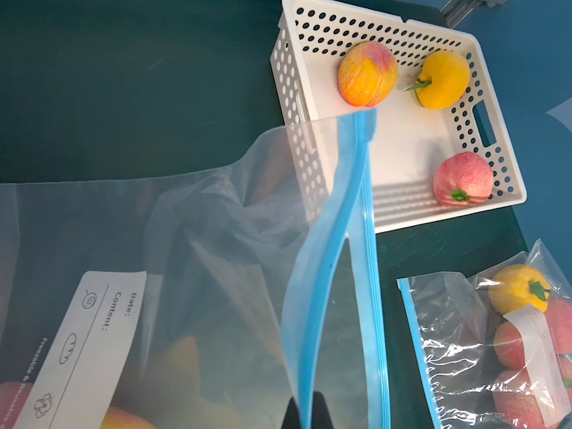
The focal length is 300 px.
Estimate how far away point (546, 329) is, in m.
0.38
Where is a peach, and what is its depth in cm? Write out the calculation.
Position in the image: (368, 73)
Opposite edges: (338, 74), (398, 74)
Size in the image = 398 - 338 = 60 px
Physical size: about 7.6 cm
Distance = focal length * physical size / size in the image = 300 * 7.6 / 60 = 38.0 cm
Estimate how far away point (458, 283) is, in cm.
39.9
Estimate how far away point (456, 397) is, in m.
0.36
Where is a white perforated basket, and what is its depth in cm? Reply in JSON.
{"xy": [422, 136], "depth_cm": 46.9}
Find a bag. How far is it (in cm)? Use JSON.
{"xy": [498, 328], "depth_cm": 39.3}
